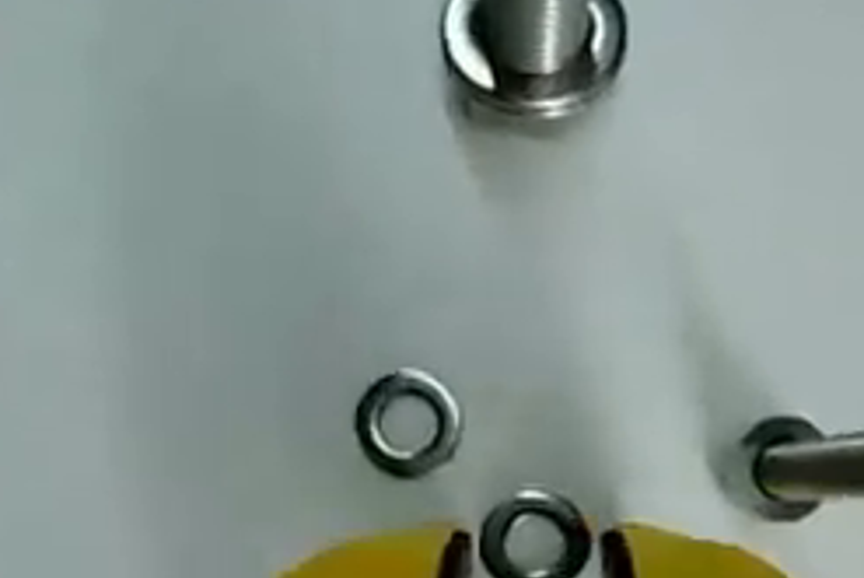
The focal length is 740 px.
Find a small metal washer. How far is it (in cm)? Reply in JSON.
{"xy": [407, 383], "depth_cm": 13.4}
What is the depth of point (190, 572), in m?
0.122
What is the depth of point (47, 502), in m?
0.126
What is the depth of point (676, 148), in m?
0.149
